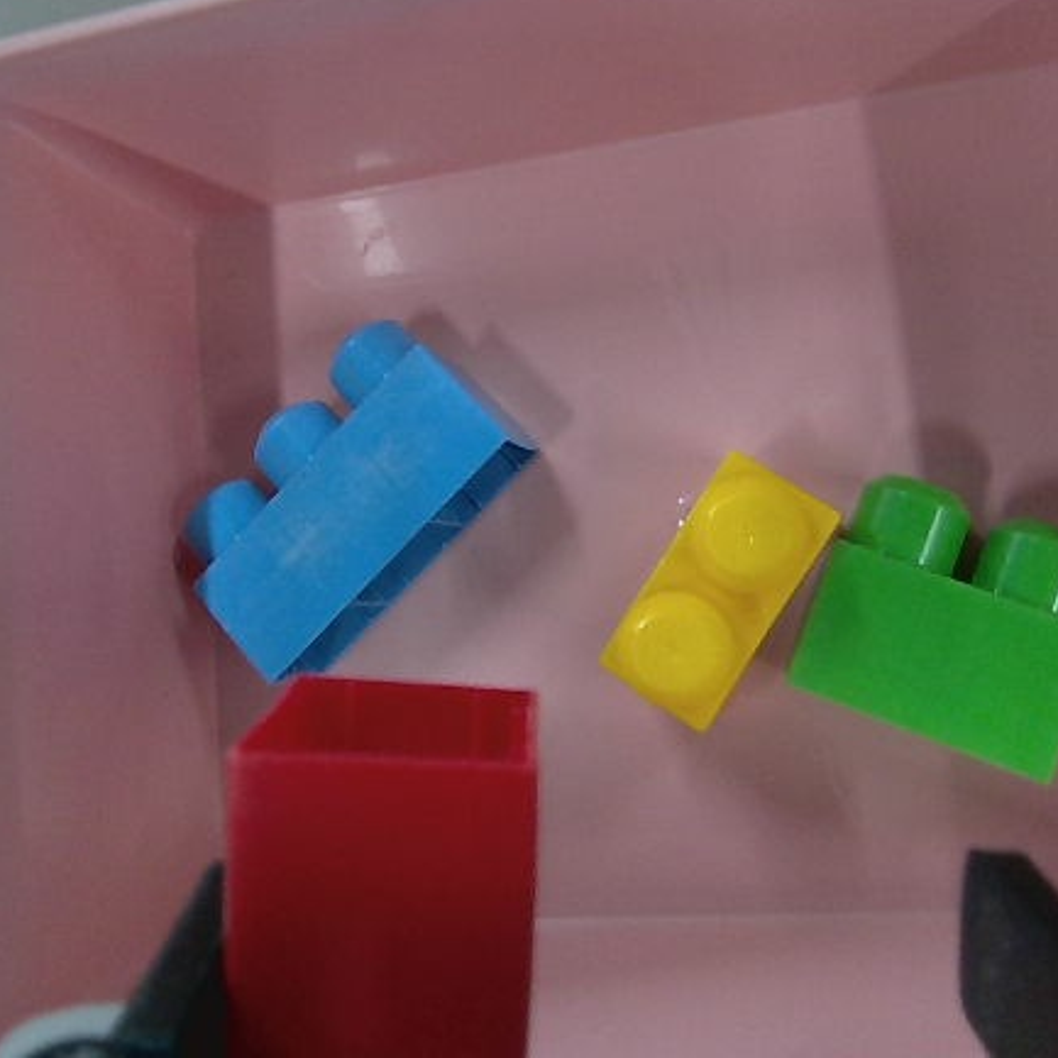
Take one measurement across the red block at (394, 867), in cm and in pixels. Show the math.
Physical size ~ 3.2 cm
Edges: (226, 867), (536, 867)
Apparent size = 536 - 226 = 310 px
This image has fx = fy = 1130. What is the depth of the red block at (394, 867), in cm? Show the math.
Depth = focal length * physical size / apparent size = 1130 * 3.2 / 310 = 11.7 cm
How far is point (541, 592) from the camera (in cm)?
32.3
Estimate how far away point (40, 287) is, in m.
0.283
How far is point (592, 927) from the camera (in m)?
0.315
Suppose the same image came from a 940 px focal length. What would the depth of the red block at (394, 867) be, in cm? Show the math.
Depth = focal length * physical size / apparent size = 940 * 3.2 / 310 = 9.7 cm
